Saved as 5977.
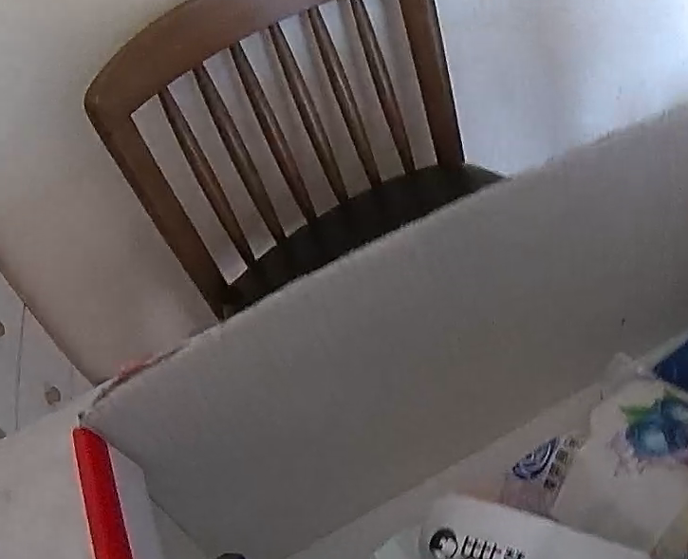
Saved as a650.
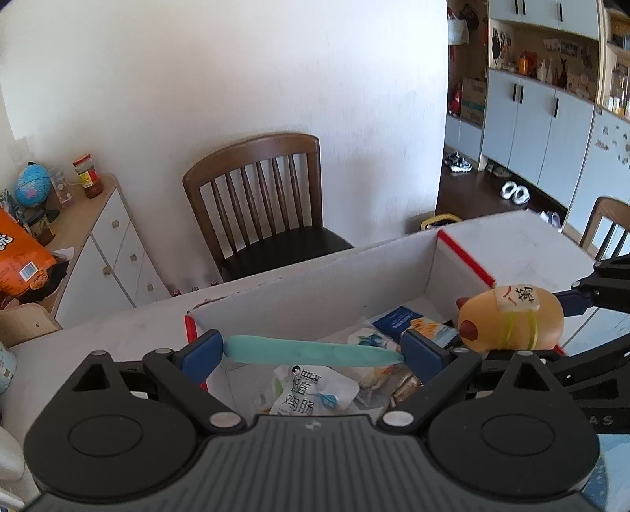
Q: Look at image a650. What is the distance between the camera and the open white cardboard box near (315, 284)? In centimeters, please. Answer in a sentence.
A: The range from the camera to the open white cardboard box near (315, 284) is 28.0 centimeters.
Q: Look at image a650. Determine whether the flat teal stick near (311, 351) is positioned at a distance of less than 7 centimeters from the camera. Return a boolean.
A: False
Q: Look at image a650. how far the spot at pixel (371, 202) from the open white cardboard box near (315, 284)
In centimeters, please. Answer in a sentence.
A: Between the spot at pixel (371, 202) and the open white cardboard box near (315, 284), the distance is 98.7 centimeters.
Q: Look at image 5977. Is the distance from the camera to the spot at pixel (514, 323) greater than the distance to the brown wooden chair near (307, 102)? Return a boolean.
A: False
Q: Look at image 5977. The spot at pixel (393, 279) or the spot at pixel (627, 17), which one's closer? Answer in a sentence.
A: Looking at the spot at pixel (627, 17) and the spot at pixel (393, 279), what sits nearer the lens is the spot at pixel (393, 279).
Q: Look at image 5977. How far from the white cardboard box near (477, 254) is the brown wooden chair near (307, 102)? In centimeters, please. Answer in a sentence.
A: The brown wooden chair near (307, 102) and the white cardboard box near (477, 254) sit about 74.9 centimeters from each other.
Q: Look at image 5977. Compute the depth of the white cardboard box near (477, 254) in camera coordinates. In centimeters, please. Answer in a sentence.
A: Relative to the camera, the white cardboard box near (477, 254) sits at a depth of 21.2 centimeters.
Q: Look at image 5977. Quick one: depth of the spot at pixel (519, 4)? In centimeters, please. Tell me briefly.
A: The spot at pixel (519, 4) sits 97.0 centimeters from the camera.
